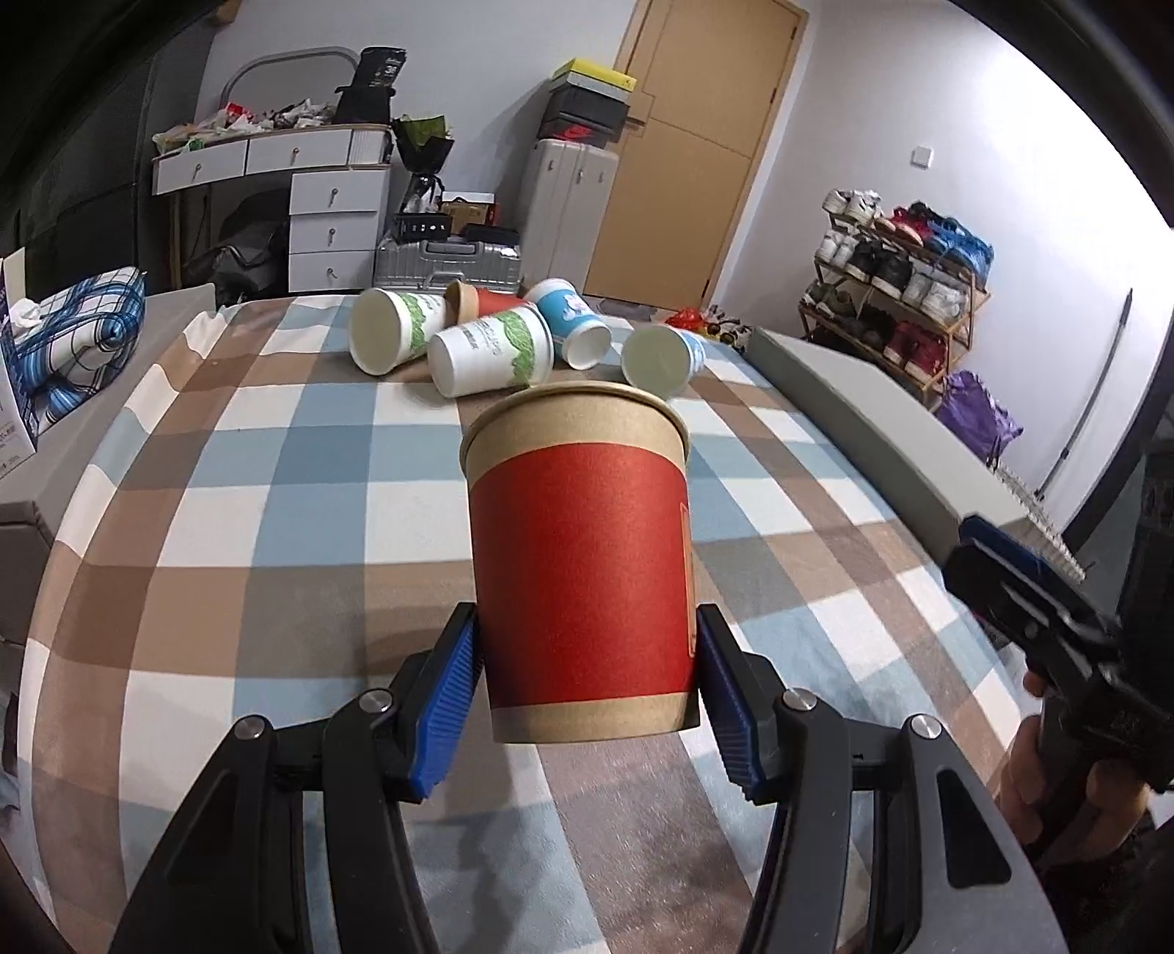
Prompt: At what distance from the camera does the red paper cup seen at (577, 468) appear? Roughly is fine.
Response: 10 cm

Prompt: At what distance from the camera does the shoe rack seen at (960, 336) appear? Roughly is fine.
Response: 99 cm

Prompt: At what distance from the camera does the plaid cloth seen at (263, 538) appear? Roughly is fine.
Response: 19 cm

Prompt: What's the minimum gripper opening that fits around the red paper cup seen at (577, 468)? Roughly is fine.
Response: 5 cm

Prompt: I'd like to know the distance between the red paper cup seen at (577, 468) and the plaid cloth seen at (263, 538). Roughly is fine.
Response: 19 cm

